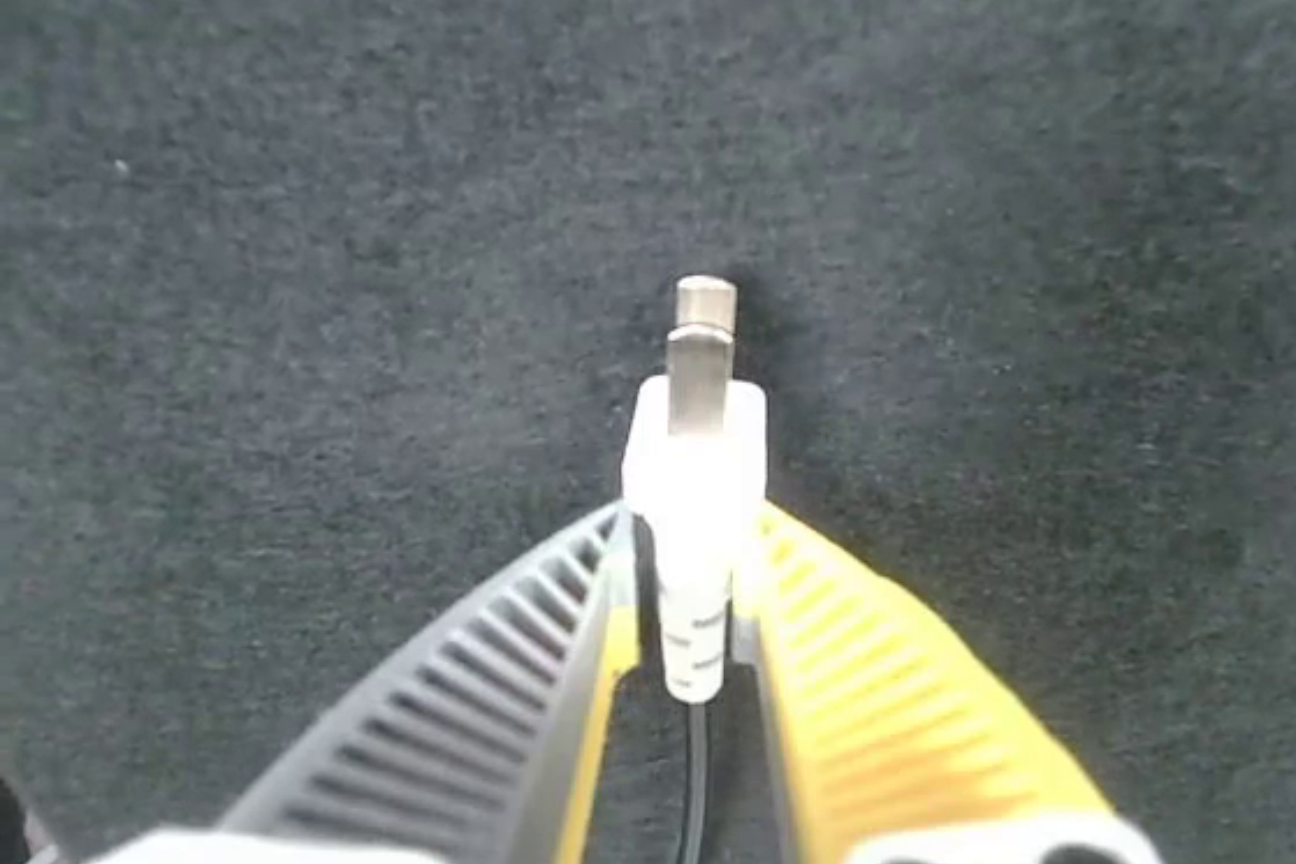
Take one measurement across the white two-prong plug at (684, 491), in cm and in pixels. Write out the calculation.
Physical size ≈ 1.6 cm
Edges: (622, 491), (763, 491)
Apparent size = 763 − 622 = 141 px
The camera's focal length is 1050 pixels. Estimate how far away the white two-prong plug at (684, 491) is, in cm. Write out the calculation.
Depth = focal length × physical size ÷ apparent size = 1050 × 1.6 ÷ 141 = 11.9 cm
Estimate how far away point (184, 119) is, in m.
0.12
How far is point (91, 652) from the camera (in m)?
0.15
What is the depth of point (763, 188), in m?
0.12
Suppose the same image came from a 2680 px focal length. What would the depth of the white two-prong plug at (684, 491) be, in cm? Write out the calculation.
Depth = focal length × physical size ÷ apparent size = 2680 × 1.6 ÷ 141 = 30.4 cm
